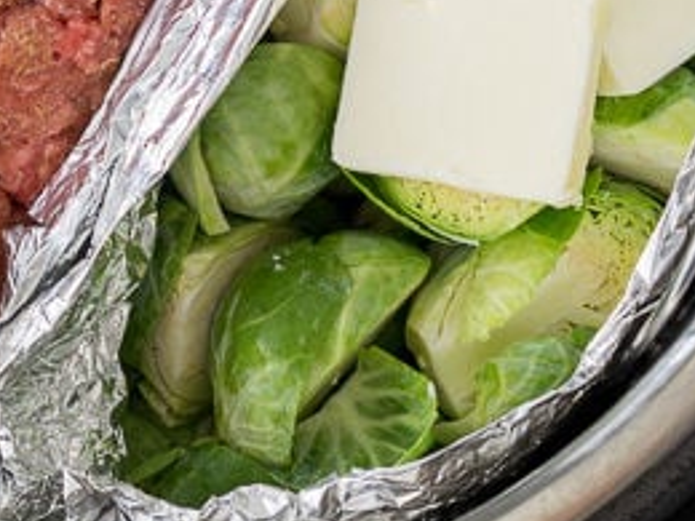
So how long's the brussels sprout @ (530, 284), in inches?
It's 1.6 in long.

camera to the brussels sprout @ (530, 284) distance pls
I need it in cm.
Roughly 45.9 cm from the viewpoint.

